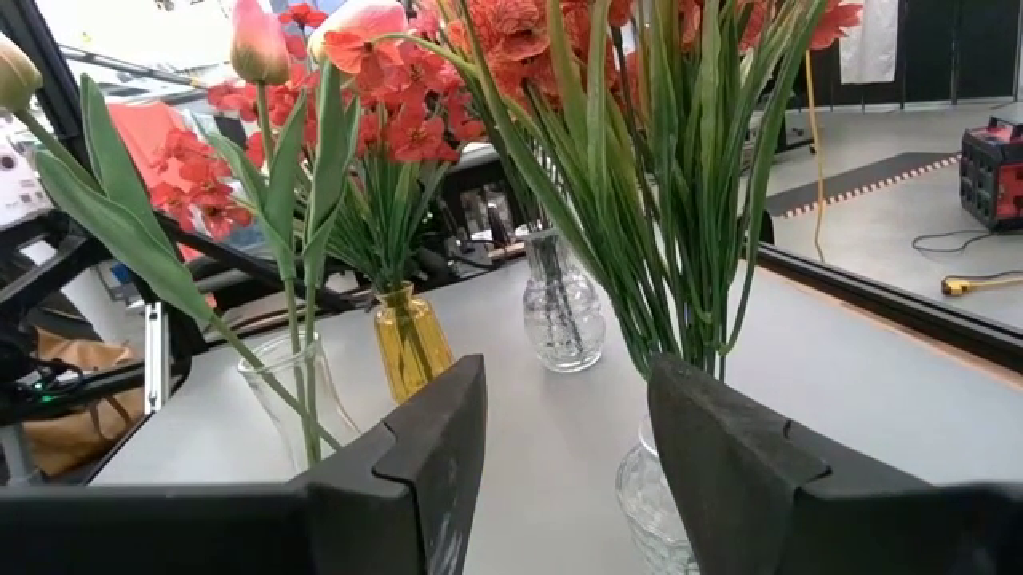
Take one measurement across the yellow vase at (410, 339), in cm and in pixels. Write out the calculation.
Physical span ≈ 6.0 cm
Edges: (380, 351), (440, 328)
Span in pixels = √((440 − 380)² + (351 − 328)²) = 64 px
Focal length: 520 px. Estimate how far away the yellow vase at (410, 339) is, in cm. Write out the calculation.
Distance = focal length × physical span ÷ span in pixels = 520 × 6.0 ÷ 64 = 48.8 cm
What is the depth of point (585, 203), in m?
0.19
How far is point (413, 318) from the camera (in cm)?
47.1
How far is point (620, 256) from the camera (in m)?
0.19
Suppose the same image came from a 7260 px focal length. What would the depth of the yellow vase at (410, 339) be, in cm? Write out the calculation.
Distance = focal length × physical span ÷ span in pixels = 7260 × 6.0 ÷ 64 = 680.6 cm
